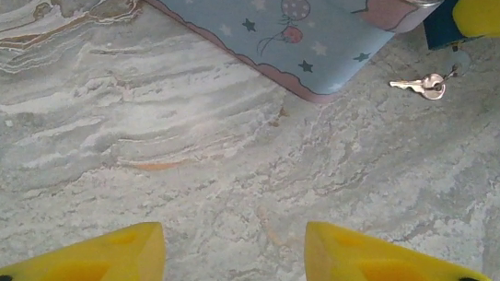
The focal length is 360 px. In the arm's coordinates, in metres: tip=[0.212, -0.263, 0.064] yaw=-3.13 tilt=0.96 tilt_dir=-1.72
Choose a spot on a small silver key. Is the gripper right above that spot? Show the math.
Small silver key: at (428, 84)
Going straight down, the gripper lands at: (205, 260)
Error right in the picture ≈ 0.119 m
Error up in the picture ≈ 0.092 m
Picture right, in the arm's axes = (cos(yaw), sin(yaw)) = (cos(-3.13), sin(-3.13)) = (-1.000, -0.012)
Picture up, in the arm's axes = (-sin(yaw), cos(yaw)) = (0.012, -1.000)
Move = error right × picture right + error up × picture up = 0.119 × (-1.000, -0.012) + 0.092 × (0.012, -1.000) = (-0.118, -0.093) m
Goal = tip + move = (0.212, -0.263) + (-0.118, -0.093) = (0.094, -0.356) m
Length of the move = √((-0.118)² + (-0.093)²) = 0.150 m
Lined up (within 0.02 m)? 0.150 ≥ 0.02, so no
